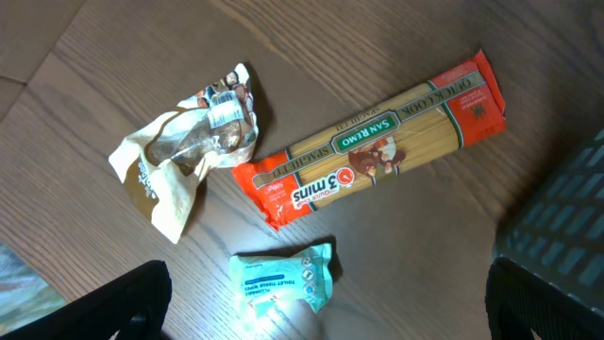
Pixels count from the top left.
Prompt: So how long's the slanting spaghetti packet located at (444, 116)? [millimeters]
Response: 302 millimeters

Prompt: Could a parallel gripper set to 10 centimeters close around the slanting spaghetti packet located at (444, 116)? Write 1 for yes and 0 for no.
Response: 1

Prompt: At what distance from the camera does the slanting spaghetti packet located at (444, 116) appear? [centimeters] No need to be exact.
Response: 34 centimeters

